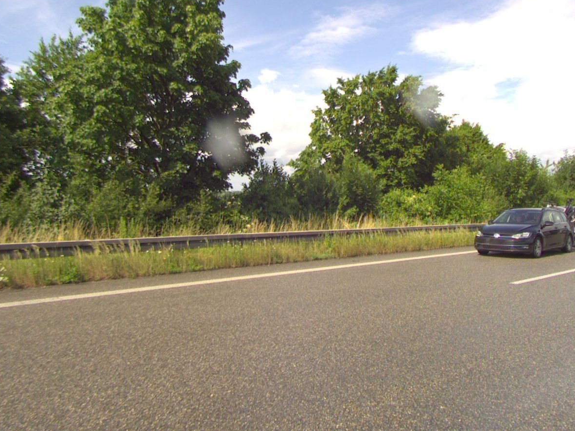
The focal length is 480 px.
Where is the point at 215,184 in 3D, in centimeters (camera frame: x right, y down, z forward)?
(-234, -97, 1559)

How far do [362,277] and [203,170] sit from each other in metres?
7.46

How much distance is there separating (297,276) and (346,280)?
3.53ft

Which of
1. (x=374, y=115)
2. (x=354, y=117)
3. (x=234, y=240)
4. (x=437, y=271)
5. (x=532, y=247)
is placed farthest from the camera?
(x=354, y=117)

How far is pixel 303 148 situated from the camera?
1171 inches

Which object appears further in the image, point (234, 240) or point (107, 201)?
point (107, 201)

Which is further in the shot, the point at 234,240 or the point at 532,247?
the point at 532,247

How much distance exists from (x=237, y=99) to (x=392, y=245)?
663cm

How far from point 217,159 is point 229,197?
143 centimetres

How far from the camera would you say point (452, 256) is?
45.6ft

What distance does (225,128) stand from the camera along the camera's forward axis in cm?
1489

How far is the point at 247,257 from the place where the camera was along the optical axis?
11.8m

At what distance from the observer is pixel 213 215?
48.7 ft

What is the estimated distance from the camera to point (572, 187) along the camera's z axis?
36.6 meters

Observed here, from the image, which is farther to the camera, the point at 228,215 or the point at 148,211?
the point at 228,215

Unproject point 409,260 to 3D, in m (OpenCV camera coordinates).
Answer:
(3.18, 1.13, 12.70)

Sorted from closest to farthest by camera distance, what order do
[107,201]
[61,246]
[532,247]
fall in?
[61,246] < [107,201] < [532,247]

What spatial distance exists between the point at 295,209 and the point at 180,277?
965 cm

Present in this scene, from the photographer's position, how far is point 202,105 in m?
15.0

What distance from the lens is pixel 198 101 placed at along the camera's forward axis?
1544cm

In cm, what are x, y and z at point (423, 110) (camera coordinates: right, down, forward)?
(783, -585, 2774)

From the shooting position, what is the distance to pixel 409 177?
93.3 ft

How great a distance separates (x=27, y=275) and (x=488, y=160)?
33298 millimetres
